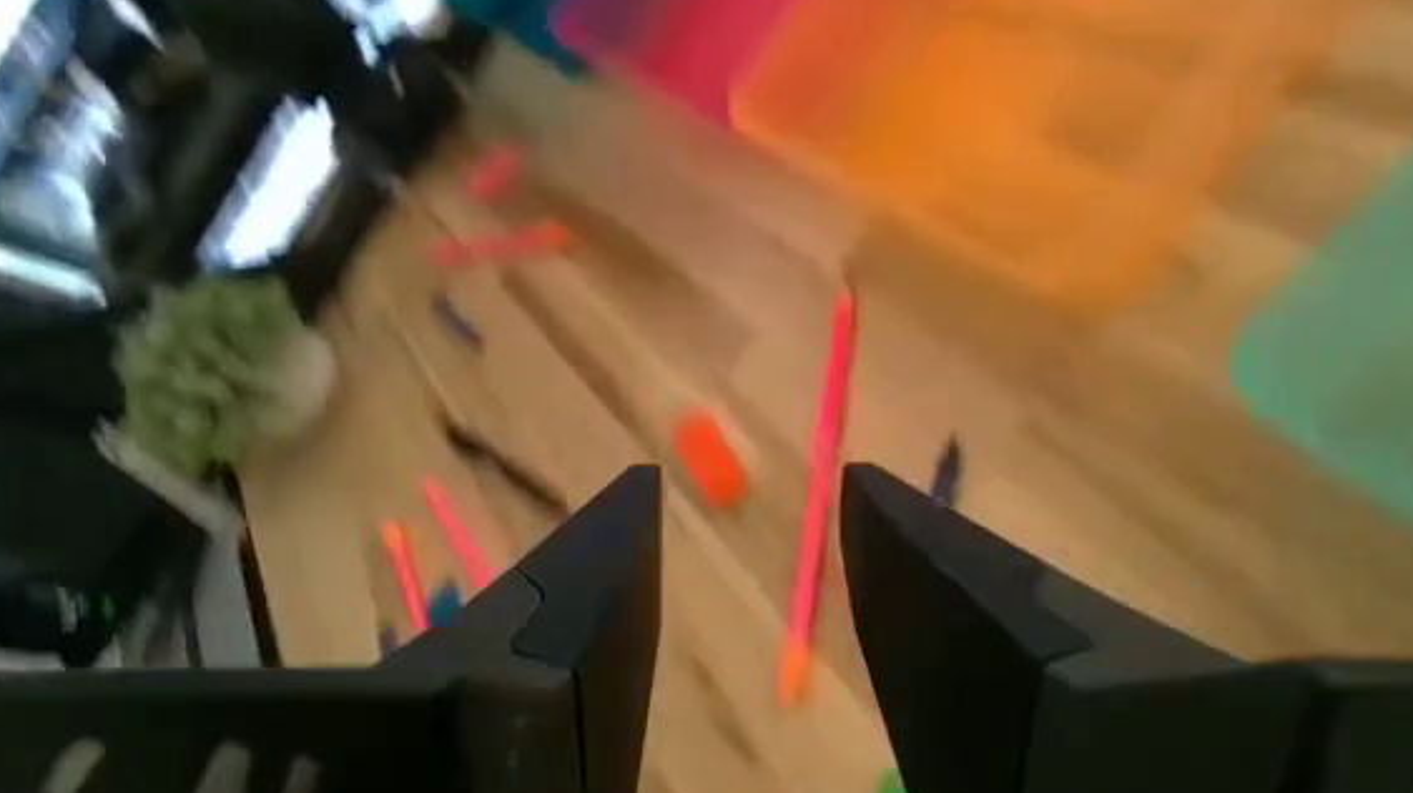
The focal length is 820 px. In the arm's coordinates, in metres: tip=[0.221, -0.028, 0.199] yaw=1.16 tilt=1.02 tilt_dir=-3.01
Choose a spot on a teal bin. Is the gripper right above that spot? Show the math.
Teal bin: pixel (1351, 370)
Spot straight below the gripper: (1151, 645)
Error right in the picture ≈ 0.075 m
Error up in the picture ≈ 0.076 m
Picture right, in the arm's axes = (cos(yaw), sin(yaw)) = (cos(1.16), sin(1.16)) = (0.399, 0.917)
Picture up, in the arm's axes = (-sin(yaw), cos(yaw)) = (-0.917, 0.399)
Move = error right · picture right + error up · picture up = 0.075 · (0.399, 0.917) + 0.076 · (-0.917, 0.399) = (-0.040, 0.099) m
New position = tip + move = (0.221, -0.028) + (-0.040, 0.099) = (0.181, 0.071) m
Length of the move = √((-0.040)² + 0.099²) = 0.107 m
Lined up (within 0.02 m)? 0.107 ≥ 0.02, so no
